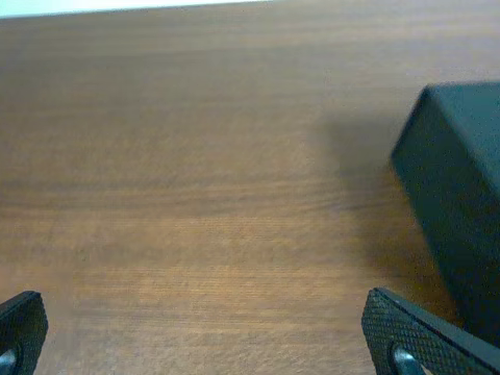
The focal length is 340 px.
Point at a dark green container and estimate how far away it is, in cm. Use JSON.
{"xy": [467, 151], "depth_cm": 22.1}
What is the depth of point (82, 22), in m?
0.55
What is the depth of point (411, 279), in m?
0.25
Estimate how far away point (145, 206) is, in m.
0.31
